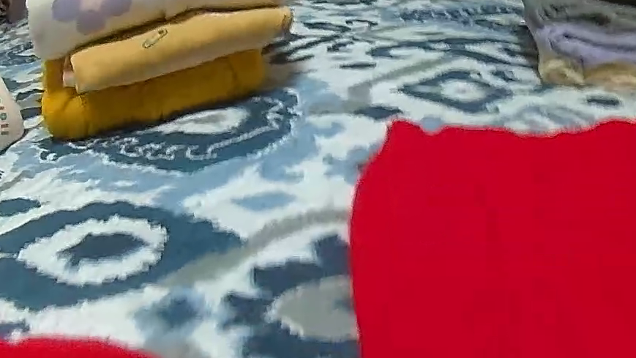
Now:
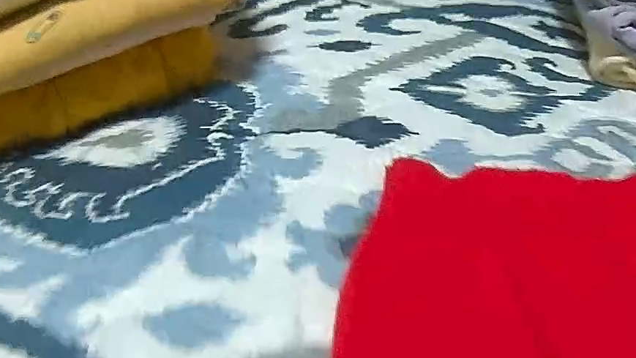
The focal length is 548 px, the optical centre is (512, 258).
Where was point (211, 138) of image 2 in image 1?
[269, 117]
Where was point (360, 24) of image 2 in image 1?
[368, 53]
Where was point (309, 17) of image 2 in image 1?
[329, 49]
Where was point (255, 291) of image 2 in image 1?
[303, 187]
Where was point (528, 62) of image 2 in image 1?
[491, 72]
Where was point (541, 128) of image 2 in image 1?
[497, 110]
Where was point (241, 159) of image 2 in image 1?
[290, 128]
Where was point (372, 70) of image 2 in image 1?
[377, 80]
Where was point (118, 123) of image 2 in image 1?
[199, 112]
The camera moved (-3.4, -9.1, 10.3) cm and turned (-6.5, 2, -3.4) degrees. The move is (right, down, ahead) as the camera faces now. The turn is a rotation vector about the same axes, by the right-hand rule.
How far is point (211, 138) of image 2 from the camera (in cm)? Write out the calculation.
Match in image 1: (269, 117)
Lens distortion: too large to triangulate
Estimated depth ≈ 22.7 cm
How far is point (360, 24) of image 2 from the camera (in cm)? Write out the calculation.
Match in image 1: (368, 53)
Lens distortion: too large to triangulate
Estimated depth ≈ 34.0 cm
